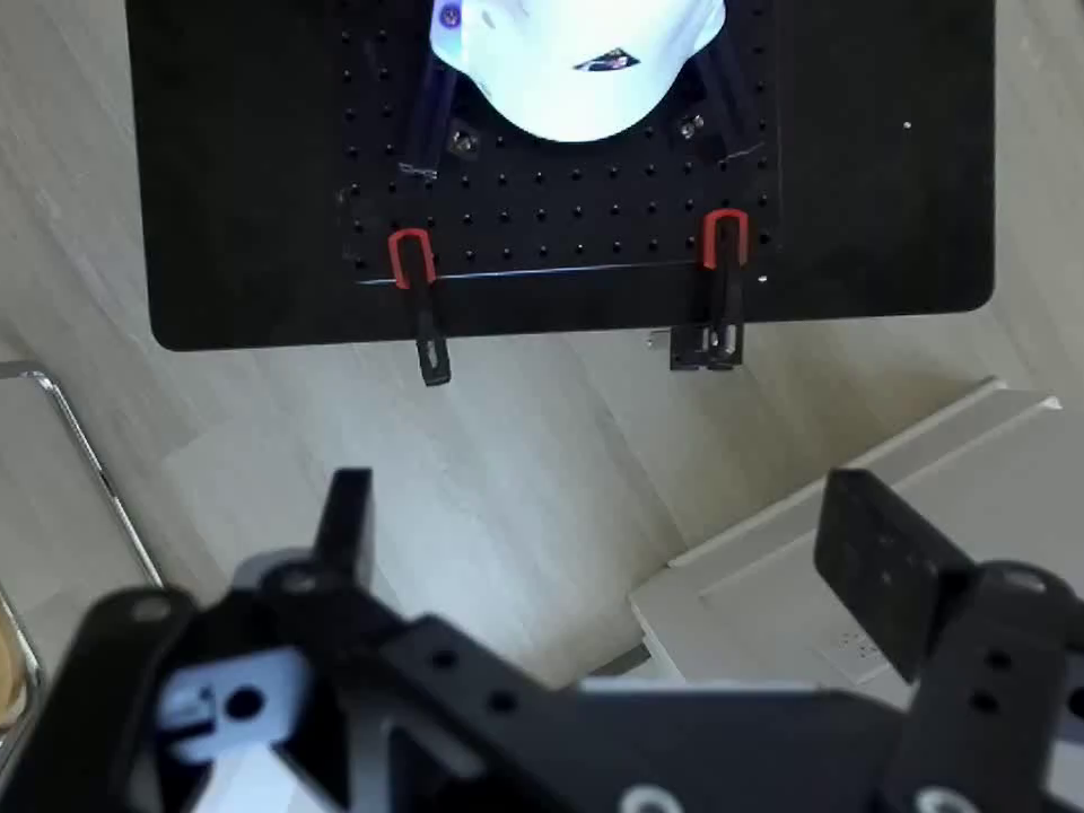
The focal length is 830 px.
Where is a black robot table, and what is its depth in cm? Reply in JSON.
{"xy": [239, 225], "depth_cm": 59.8}
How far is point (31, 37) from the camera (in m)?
1.311
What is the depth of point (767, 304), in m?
0.588
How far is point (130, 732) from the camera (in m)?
0.086
